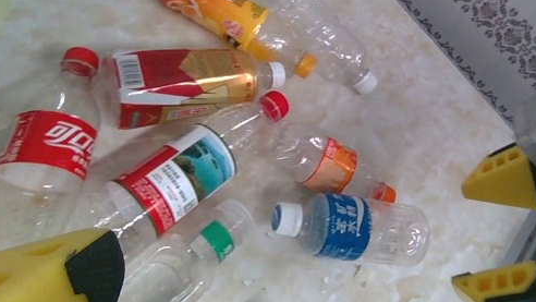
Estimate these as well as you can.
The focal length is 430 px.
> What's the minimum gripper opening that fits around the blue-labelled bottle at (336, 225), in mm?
61
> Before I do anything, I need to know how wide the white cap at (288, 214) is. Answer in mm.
29
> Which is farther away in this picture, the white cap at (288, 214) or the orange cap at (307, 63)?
orange cap
